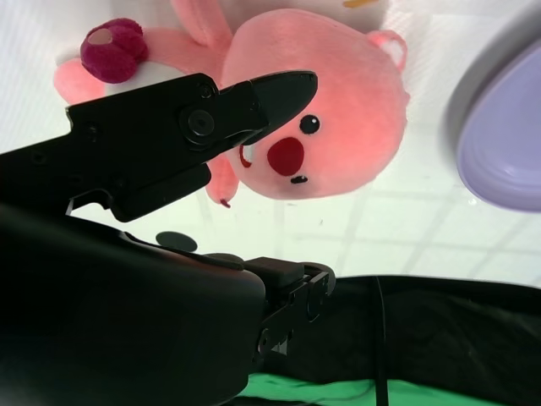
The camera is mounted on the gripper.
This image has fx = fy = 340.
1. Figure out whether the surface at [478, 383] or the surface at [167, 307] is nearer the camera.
the surface at [167, 307]
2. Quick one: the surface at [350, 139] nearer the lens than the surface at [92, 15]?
yes
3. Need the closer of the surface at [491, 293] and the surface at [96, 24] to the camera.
the surface at [96, 24]
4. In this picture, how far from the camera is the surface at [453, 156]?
29.7 cm
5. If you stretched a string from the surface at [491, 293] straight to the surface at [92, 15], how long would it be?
90.0 cm
